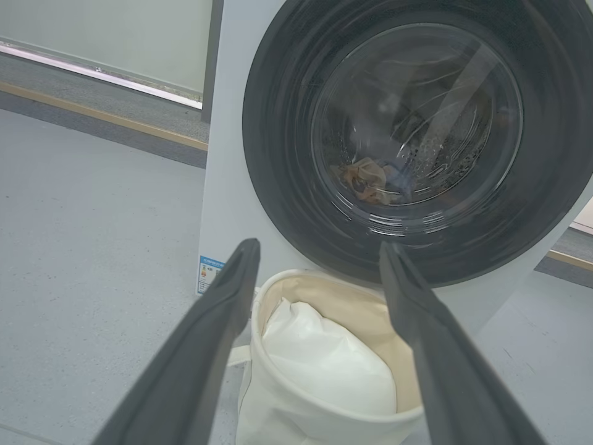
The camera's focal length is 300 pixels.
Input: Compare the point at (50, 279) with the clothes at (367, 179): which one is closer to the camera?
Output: The clothes at (367, 179) is nearer.
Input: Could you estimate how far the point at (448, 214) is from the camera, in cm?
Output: Looks like 50.8 centimeters.
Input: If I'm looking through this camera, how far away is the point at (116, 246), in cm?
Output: That's 86.4 centimeters.
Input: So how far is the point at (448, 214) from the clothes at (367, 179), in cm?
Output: It comes to 17.1 centimeters.
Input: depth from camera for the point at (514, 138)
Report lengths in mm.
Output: I'd say 416 millimeters.
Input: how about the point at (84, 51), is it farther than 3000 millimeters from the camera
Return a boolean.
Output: False
